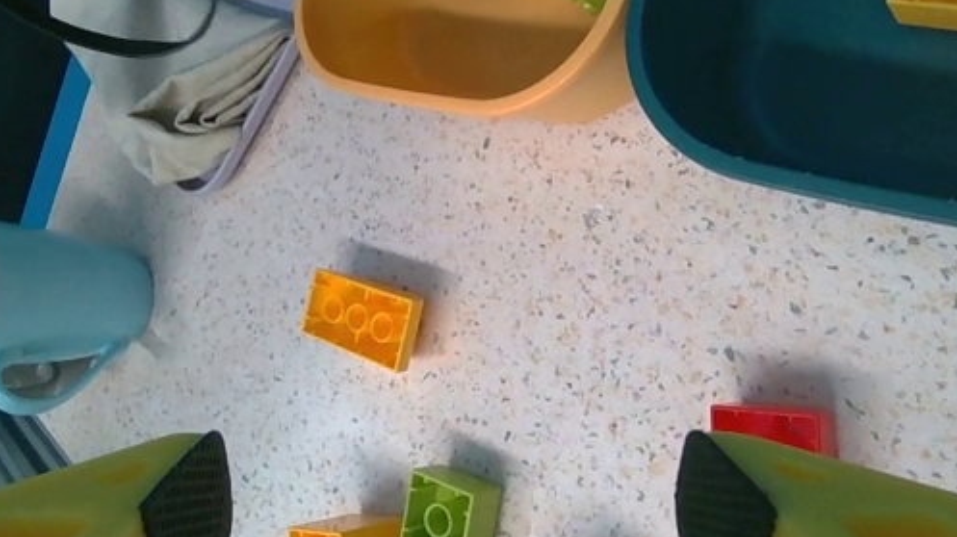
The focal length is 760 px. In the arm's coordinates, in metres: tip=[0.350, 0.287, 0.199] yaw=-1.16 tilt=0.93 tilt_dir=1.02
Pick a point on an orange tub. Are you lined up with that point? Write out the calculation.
Orange tub: pixel (470, 39)
Spot straight below the gripper: (796, 422)
Gap right in the image ≈ -0.126 m
Gap up in the image ≈ 0.166 m
Image right, in the arm's axes = (cos(yaw), sin(yaw)) = (cos(-1.16), sin(-1.16)) = (0.399, -0.917)
Image up, in the arm's axes = (-sin(yaw), cos(yaw)) = (0.917, 0.399)
Move = gap right × image right + gap up × image up = -0.126 × (0.399, -0.917) + 0.166 × (0.917, 0.399) = (0.102, 0.182) m
Goal = tip + move = (0.350, 0.287) + (0.102, 0.182) = (0.452, 0.469) m
Distance to move = √(0.102² + 0.182²) = 0.209 m
Lined up (within 0.02 m)? 0.209 ≥ 0.02, so no
